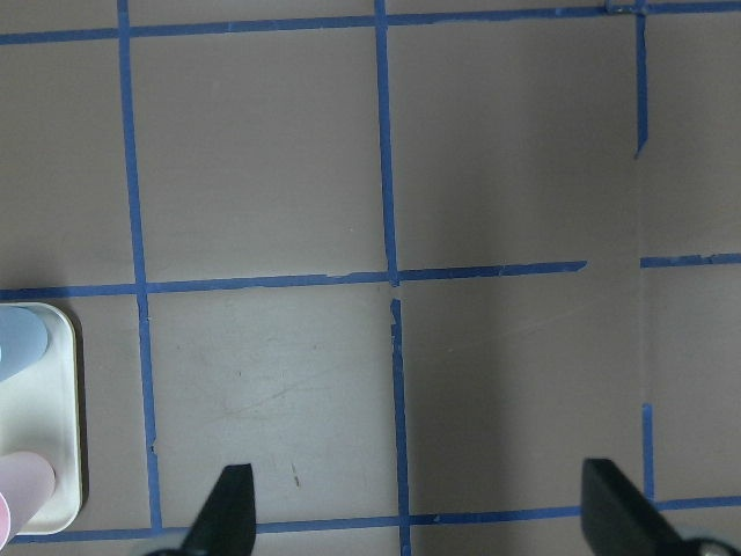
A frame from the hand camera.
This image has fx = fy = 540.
How close are the fingertips to the light blue cup, distance-wise? Round it.
=> 0.44 m from the fingertips.
